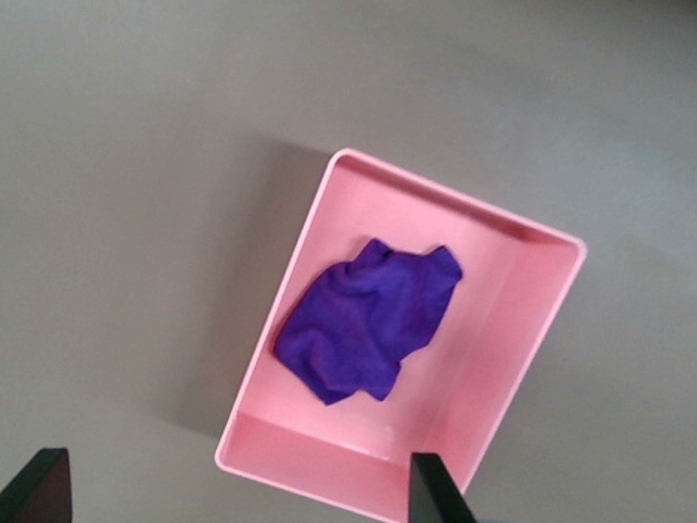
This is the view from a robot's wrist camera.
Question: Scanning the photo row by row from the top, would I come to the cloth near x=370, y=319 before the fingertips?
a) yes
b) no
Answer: a)

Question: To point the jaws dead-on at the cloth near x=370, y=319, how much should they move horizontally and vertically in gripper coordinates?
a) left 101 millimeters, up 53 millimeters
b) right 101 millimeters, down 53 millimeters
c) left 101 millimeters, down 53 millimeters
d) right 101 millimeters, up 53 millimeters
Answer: b)

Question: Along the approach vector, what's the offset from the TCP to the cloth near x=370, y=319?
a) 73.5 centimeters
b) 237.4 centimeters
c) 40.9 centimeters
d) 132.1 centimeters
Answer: c)

